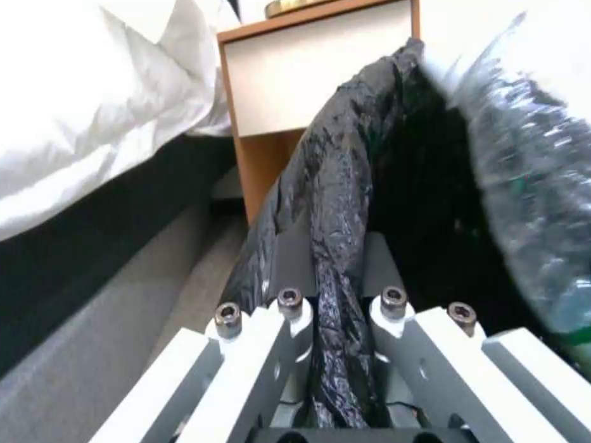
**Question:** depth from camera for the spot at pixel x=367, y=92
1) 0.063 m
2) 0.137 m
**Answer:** 2

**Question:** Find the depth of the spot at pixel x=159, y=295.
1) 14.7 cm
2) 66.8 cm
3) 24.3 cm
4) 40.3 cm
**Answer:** 2

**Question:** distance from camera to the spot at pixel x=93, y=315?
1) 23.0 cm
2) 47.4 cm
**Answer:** 2

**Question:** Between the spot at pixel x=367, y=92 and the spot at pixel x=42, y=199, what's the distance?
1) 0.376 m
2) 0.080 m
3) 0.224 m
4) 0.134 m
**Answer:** 1

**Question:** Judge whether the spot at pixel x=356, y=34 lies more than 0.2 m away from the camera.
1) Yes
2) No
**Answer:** 1

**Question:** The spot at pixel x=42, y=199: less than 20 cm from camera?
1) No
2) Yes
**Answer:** 1

